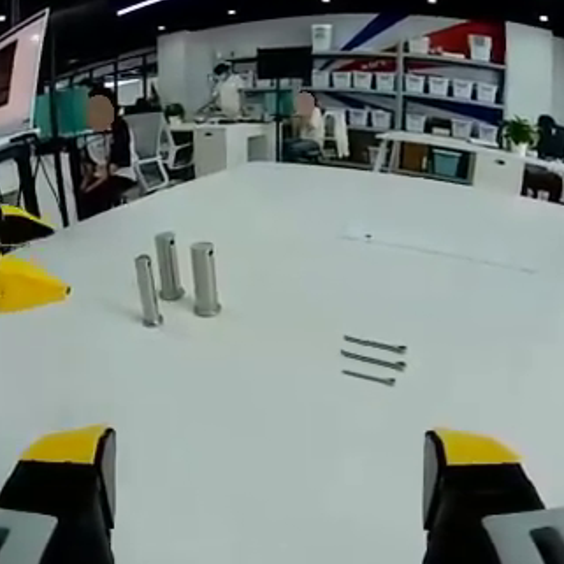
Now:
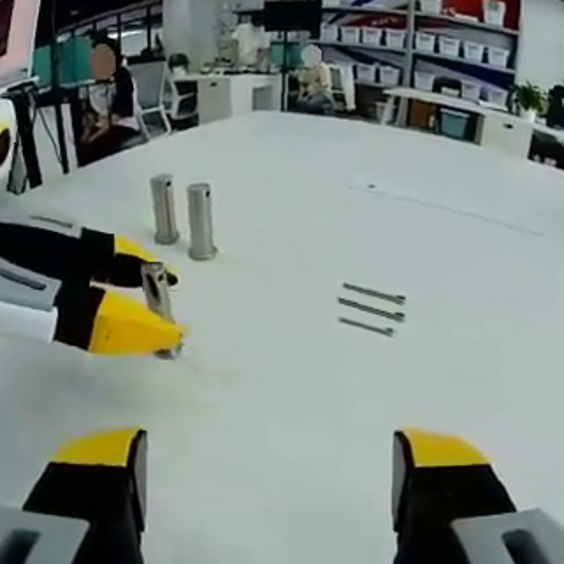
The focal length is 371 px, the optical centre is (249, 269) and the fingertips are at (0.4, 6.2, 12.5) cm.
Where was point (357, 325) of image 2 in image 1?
[359, 376]
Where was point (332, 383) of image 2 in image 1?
[337, 433]
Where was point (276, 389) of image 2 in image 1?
[282, 439]
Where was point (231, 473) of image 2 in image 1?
[239, 516]
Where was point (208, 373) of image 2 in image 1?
[213, 424]
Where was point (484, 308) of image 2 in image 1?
[483, 349]
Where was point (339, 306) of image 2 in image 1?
[342, 359]
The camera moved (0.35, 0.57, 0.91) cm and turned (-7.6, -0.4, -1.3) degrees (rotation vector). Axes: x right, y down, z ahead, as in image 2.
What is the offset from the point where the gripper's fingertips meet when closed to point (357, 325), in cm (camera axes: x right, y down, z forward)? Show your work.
Same point in image 1: (359, 376)
Lens distortion: small
Without the rotation = (359, 376) rotated by (7.6, 0.4, 1.3) degrees = (357, 327)
Shift in y = 327 − 325 = 2 px, too small to triangulate
Depth by eye ≈ 24.9 cm
Right of the camera ≈ 7.5 cm
Down from the camera ≈ 3.9 cm
Offset = (right, down, depth) − fingertips = (7.5, 3.9, 24.9) − (0.4, 6.2, 12.5) = (7.1, -2.3, 12.4) cm
Between the fingers? no
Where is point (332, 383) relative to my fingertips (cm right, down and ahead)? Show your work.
Same point in image 1: (337, 433)
Lens distortion: too large to triangulate
Depth by eye ≈ 20.5 cm
Right of the camera ≈ 4.9 cm
Down from the camera ≈ 6.7 cm
Offset = (right, down, depth) − fingertips = (4.9, 6.7, 20.5) − (0.4, 6.2, 12.5) = (4.5, 0.5, 8.0) cm
Between the fingers? no
